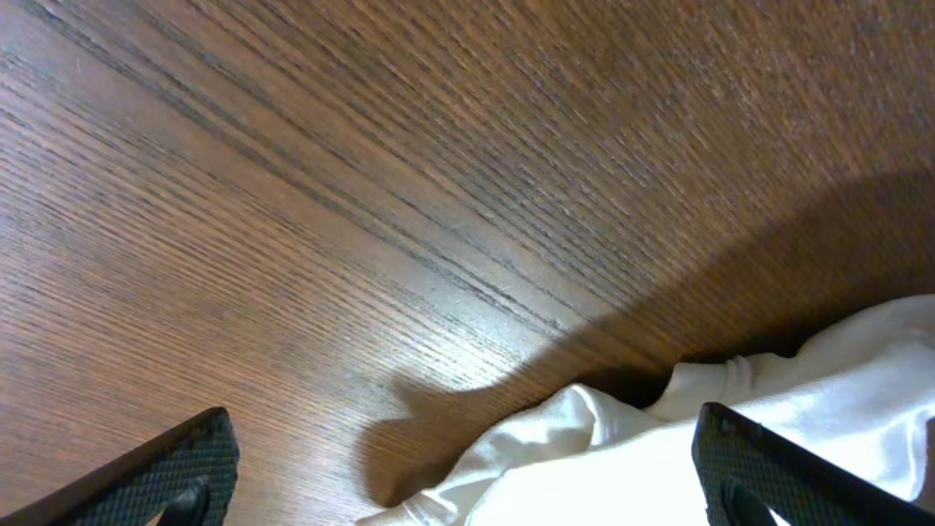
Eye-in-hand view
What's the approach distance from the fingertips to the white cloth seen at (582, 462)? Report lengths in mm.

roughly 29 millimetres

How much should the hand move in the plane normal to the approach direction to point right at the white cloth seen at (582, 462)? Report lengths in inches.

1.3 inches right; 1.6 inches down

